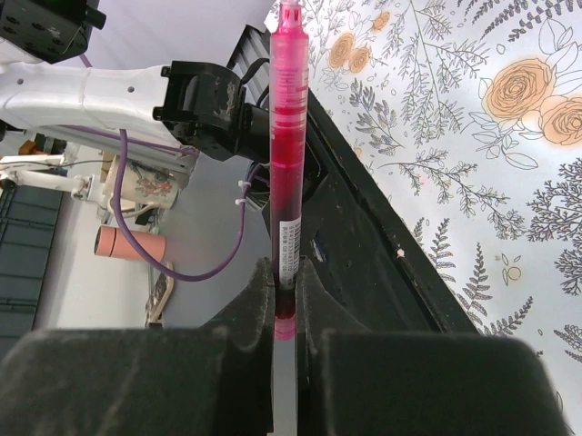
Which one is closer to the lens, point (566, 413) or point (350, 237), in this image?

point (566, 413)

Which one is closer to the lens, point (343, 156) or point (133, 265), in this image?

point (343, 156)

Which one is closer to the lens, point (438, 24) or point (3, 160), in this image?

point (438, 24)

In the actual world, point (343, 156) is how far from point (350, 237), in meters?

around 0.084 m

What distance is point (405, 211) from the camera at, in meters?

around 0.276 m

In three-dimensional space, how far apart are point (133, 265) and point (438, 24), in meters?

around 2.489 m

